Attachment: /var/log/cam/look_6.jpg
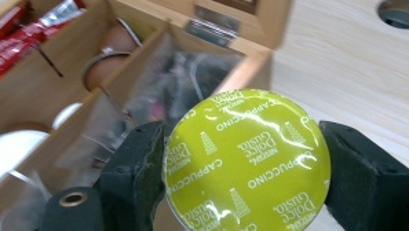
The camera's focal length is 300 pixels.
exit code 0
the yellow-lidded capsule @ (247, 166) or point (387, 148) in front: the yellow-lidded capsule @ (247, 166)
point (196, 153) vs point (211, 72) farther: point (211, 72)
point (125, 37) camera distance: 0.241 metres
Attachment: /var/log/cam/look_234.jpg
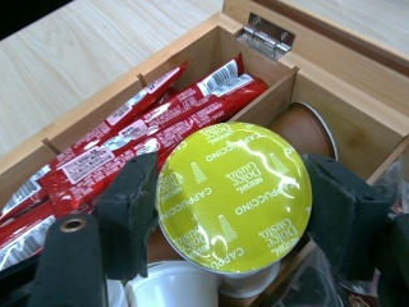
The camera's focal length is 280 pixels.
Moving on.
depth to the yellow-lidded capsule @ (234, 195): 0.088 metres
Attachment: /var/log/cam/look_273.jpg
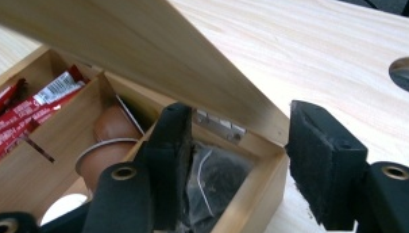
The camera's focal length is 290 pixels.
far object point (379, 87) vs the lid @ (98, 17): point (379, 87)
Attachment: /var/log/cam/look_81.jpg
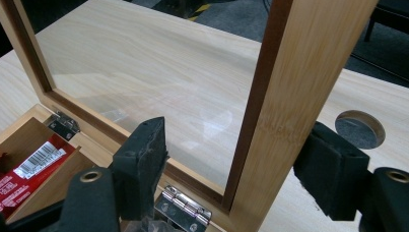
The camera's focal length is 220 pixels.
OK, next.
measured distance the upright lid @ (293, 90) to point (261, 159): 0.035 metres
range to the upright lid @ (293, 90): 0.057 metres
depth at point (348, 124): 0.253 metres
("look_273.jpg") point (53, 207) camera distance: 0.204 metres
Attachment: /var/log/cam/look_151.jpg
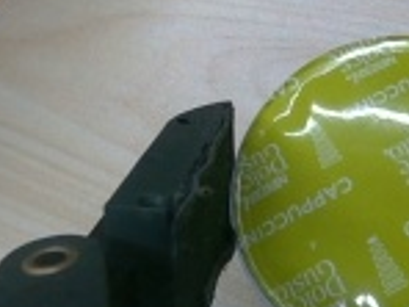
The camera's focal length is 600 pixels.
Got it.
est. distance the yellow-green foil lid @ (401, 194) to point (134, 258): 0.034 metres
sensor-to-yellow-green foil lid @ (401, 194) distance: 0.076 metres
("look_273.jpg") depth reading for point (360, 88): 0.269 metres
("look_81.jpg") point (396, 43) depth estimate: 1.138 metres
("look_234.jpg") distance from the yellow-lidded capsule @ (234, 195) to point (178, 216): 0.019 metres
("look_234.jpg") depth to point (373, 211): 0.068 metres
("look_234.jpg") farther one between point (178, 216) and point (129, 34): point (129, 34)
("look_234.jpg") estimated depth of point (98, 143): 0.157 metres
